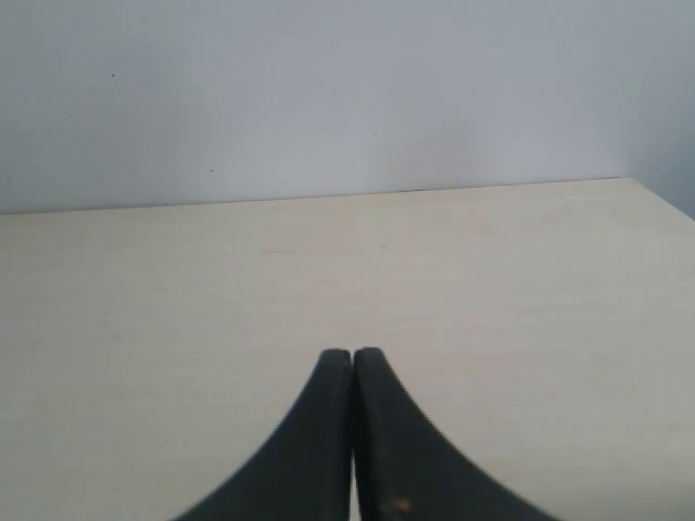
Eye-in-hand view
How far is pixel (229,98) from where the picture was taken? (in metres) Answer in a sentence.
From the lens, pixel (229,98) is about 0.620 metres away.
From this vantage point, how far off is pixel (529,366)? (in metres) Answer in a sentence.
The estimated depth of pixel (529,366) from the camera is 0.402 metres.
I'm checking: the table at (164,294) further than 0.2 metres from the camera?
Yes
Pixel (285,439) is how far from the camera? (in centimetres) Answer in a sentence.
From where the picture was taken, pixel (285,439) is about 8.0 centimetres away.
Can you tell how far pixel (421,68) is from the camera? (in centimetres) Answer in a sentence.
From where the picture was taken, pixel (421,68) is about 60.7 centimetres away.
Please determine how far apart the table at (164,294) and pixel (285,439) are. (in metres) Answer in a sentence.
As the crow flies, the table at (164,294) to pixel (285,439) is 0.457 metres.
